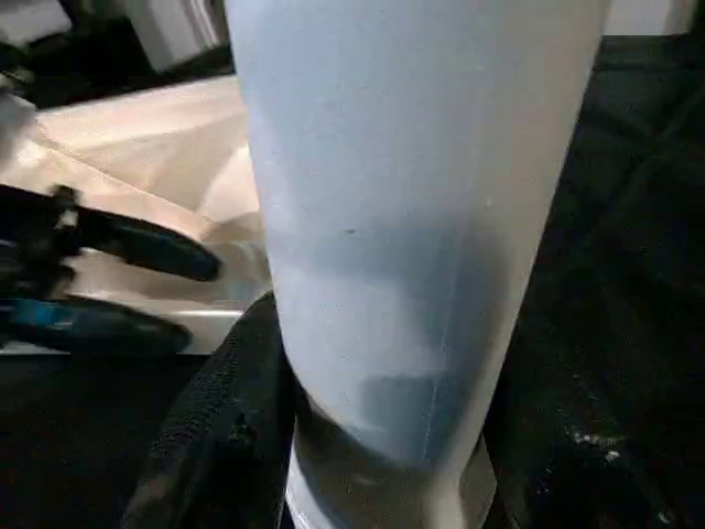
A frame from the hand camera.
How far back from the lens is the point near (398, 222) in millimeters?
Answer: approximately 51 millimetres
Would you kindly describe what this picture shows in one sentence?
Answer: A smooth, pale, tapered object with shadows across it fills the middle of a close-up view, with black gripper fingers and a cream-coloured material to the left and a dark surface around it.
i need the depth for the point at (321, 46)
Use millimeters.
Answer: approximately 42 millimetres
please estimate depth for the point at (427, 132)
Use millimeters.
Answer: approximately 46 millimetres
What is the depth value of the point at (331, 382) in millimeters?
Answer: approximately 67 millimetres
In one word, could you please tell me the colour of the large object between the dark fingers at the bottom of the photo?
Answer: White
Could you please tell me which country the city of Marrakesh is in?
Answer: Morocco
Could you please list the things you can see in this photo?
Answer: There is a large pale tapered object, black gripper fingers, a crumpled cream-coloured material and a dark surface.
